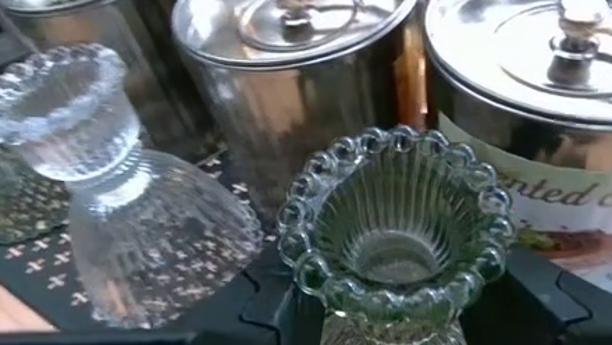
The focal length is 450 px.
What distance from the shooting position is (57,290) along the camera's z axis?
0.664ft

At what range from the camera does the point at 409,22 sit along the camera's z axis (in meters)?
0.124

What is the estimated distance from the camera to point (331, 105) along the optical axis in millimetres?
127

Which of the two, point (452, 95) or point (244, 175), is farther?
point (244, 175)

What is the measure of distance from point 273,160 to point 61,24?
0.092 m

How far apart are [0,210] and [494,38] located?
0.722ft

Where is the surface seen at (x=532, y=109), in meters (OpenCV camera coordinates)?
(0.046, -0.013, 0.088)

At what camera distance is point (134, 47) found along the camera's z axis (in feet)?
0.585

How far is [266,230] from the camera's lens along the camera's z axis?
0.640ft

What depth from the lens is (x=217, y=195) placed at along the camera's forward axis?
17.6 cm

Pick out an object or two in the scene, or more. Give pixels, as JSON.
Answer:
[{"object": "greenish ribbed glass cup", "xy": [394, 230]}]

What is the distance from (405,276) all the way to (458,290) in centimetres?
1.8

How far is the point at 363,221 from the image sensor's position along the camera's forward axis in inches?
3.61

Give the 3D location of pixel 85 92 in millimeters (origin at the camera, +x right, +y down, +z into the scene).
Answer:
(-61, -23, 131)

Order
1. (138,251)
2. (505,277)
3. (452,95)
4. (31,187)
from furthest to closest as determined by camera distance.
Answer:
(31,187), (138,251), (452,95), (505,277)

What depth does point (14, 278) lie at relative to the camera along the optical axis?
212 millimetres

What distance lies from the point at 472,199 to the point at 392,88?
59mm

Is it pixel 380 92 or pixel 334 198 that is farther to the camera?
pixel 380 92
